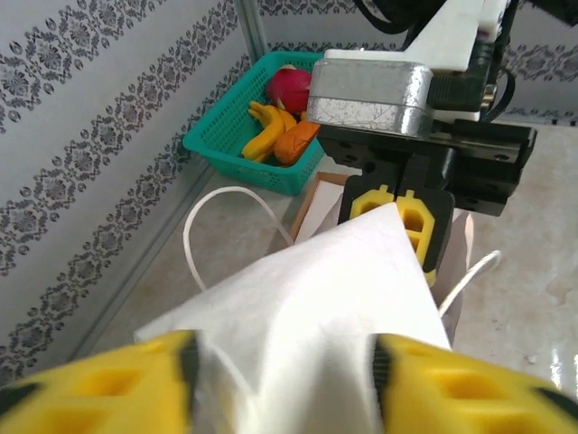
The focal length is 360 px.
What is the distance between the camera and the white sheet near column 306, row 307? Looks like 9.9 cm.
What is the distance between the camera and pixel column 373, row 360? Looks like 9.3 cm.
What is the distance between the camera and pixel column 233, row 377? Looks like 8.7 cm.
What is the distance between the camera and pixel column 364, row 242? Looks like 13.0 cm.
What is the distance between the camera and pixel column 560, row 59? Looks like 64.5 cm.
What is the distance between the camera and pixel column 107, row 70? Looks like 54.8 cm.
